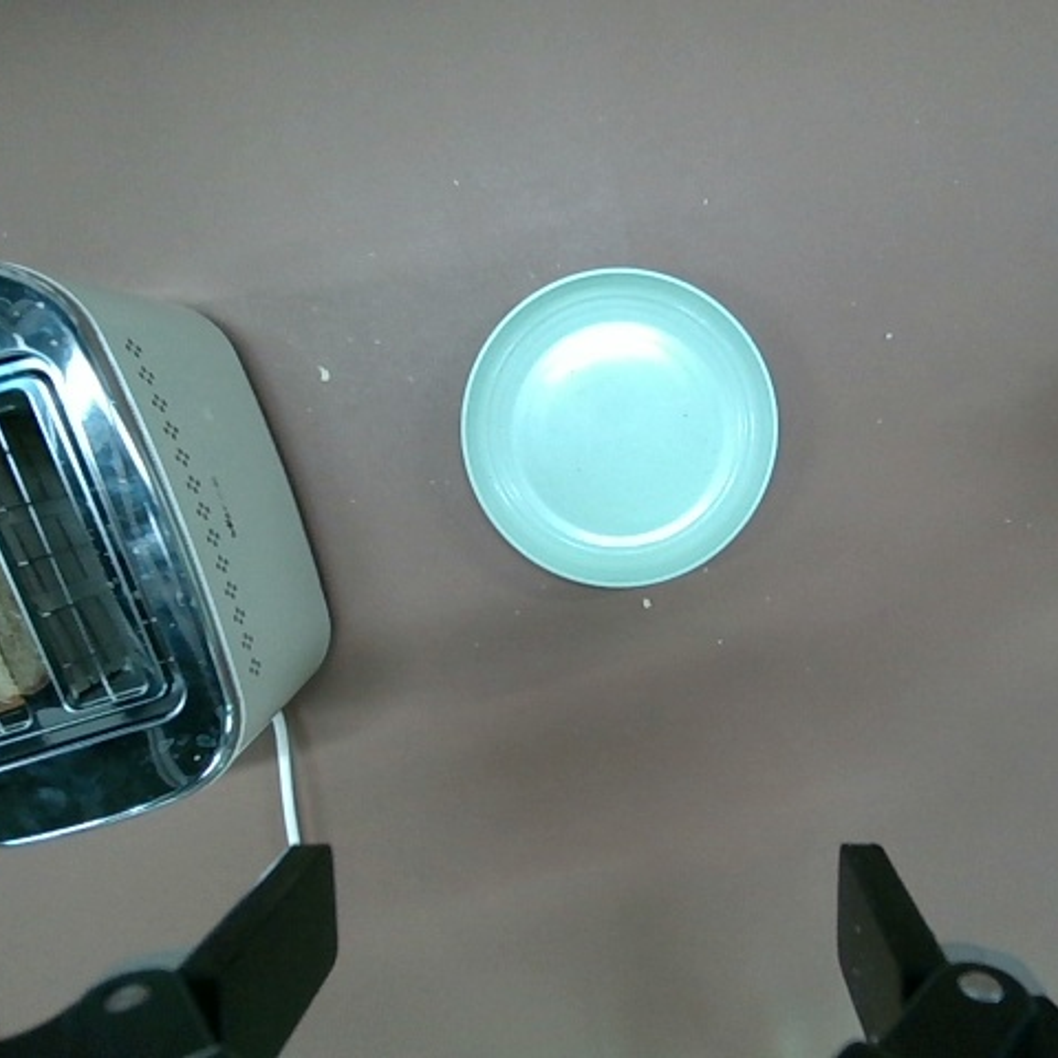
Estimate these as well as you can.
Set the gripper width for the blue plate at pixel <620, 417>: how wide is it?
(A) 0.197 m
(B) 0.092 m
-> A
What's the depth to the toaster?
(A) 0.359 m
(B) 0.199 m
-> A
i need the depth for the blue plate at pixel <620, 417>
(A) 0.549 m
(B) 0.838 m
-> A
